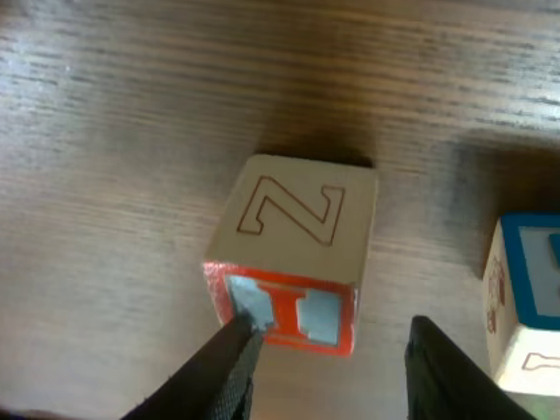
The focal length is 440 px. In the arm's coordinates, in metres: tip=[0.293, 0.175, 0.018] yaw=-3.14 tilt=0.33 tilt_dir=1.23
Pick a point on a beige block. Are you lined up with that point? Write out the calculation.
Beige block: at (288, 245)
Going straight down, the gripper lands at: (327, 336)
Error right in the image ≈ -0.008 m
Error up in the image ≈ 0.026 m
Image right, in the arm's axes = (cos(yaw), sin(yaw)) = (cos(-3.14), sin(-3.14)) = (-1.000, -0.002)
Image up, in the arm's axes = (-sin(yaw), cos(yaw)) = (0.002, -1.000)
Move = error right × image right + error up × image up = -0.008 × (-1.000, -0.002) + 0.026 × (0.002, -1.000) = (0.008, -0.026) m
New position = tip + move = (0.293, 0.175) + (0.008, -0.026) = (0.301, 0.149) m
Distance to move = √(0.008² + (-0.026)²) = 0.027 m
Lined up (within 0.02 m)? 0.027 ≥ 0.02, so no
